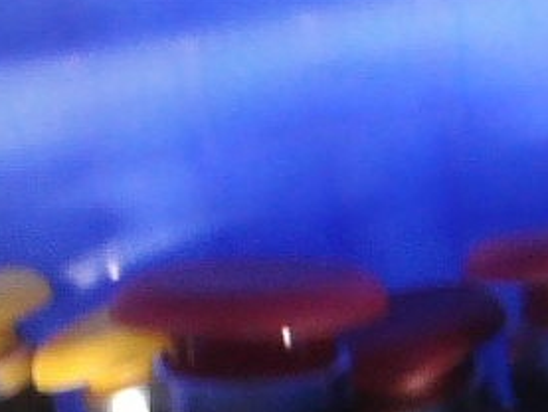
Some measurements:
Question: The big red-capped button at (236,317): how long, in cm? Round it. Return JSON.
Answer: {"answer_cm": 3}

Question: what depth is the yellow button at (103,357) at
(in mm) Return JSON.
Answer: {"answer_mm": 153}

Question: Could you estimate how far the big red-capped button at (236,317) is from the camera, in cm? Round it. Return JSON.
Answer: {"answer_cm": 12}

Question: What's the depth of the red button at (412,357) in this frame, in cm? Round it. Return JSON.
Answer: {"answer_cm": 15}

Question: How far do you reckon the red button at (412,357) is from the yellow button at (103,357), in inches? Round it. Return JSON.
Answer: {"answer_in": 2}

